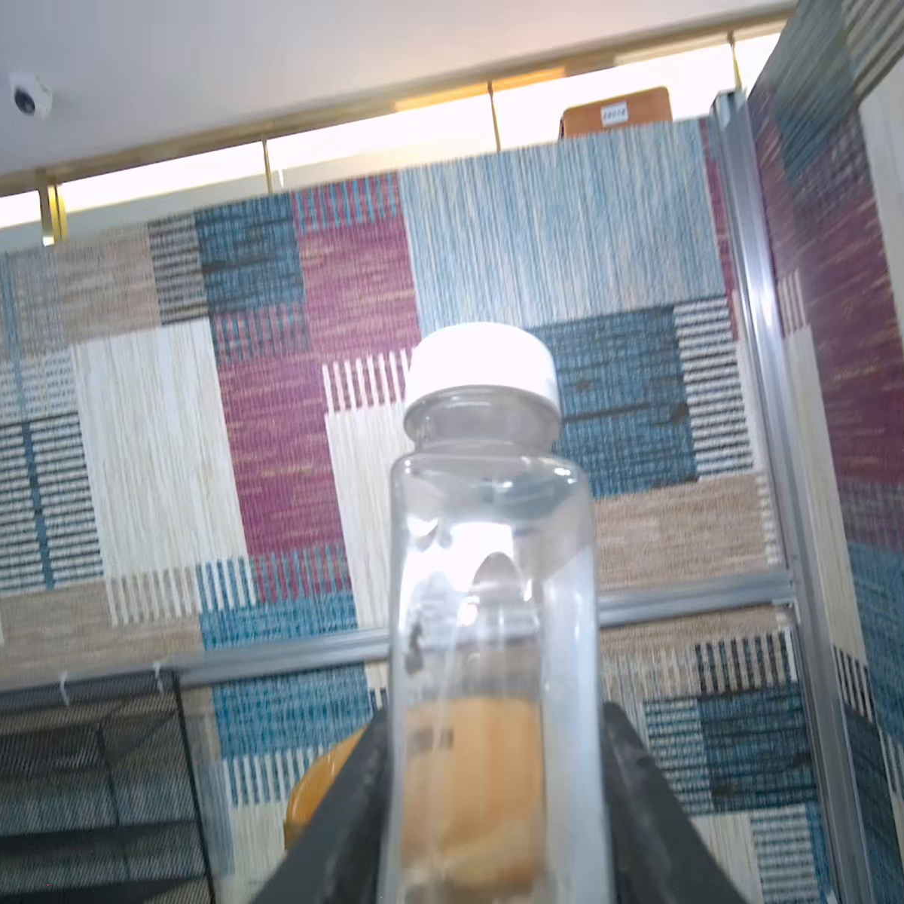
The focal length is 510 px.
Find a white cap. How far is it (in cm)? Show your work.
Position in the image: (471, 352)
Edge pixels: (410, 364), (554, 368)
Span in the image = √((554 - 410)² + (368 - 364)²) = 144 px
Actual span ≈ 2.8 cm
Distance from the camera = focal length × actual span / span in the image = 510 × 2.8 / 144 = 9.9 cm
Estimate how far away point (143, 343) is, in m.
0.668
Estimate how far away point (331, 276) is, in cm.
65.3
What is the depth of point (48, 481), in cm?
68.0
